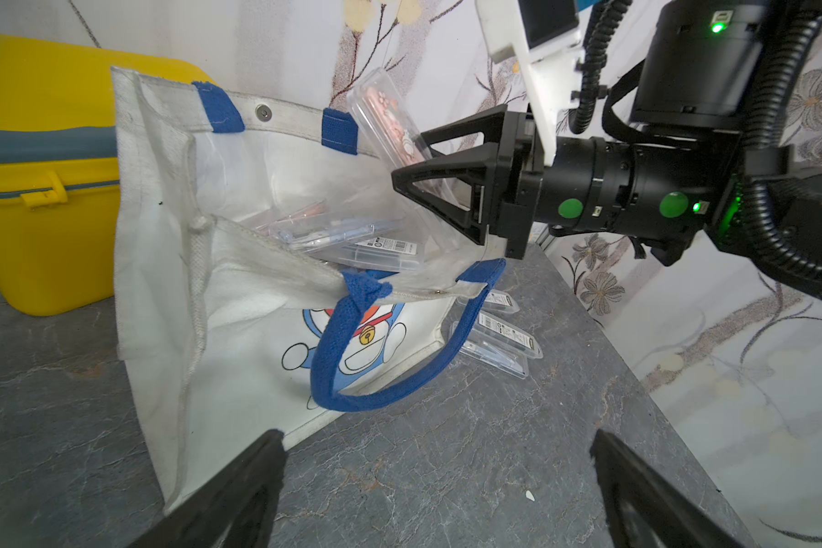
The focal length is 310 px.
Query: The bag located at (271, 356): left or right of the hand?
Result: left
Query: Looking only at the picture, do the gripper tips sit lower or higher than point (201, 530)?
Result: higher
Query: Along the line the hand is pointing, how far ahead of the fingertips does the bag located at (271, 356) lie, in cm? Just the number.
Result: 11.4
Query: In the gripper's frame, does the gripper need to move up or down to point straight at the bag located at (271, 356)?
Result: down
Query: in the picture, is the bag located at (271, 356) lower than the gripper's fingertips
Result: no
